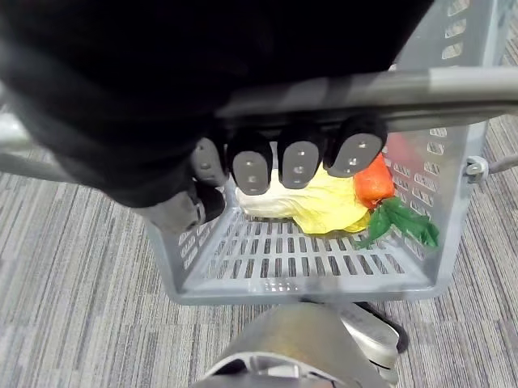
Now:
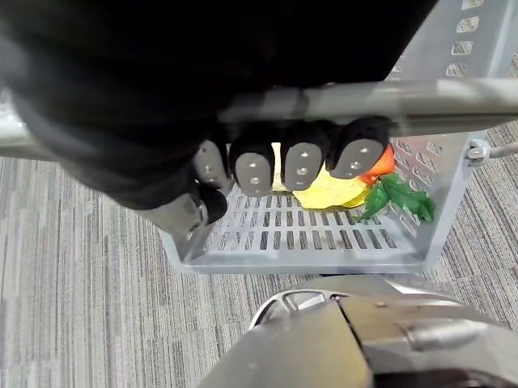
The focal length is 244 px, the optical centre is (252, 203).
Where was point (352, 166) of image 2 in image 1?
on the gripper
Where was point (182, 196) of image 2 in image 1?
on the gripper
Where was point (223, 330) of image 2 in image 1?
[202, 329]
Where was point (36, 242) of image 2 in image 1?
[48, 211]
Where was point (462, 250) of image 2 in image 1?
[449, 294]
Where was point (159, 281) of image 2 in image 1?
[152, 270]
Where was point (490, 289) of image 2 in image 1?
[473, 338]
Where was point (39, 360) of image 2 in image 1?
[17, 325]
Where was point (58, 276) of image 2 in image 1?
[59, 247]
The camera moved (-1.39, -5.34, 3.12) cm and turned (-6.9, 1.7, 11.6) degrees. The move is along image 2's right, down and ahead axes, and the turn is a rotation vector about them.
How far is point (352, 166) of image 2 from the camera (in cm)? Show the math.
In image 1: it moves with the camera, so can't triangulate
Depth by eye ≈ 8.8 cm
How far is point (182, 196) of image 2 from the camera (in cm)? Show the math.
In image 1: it moves with the camera, so can't triangulate
Depth by eye ≈ 8.4 cm
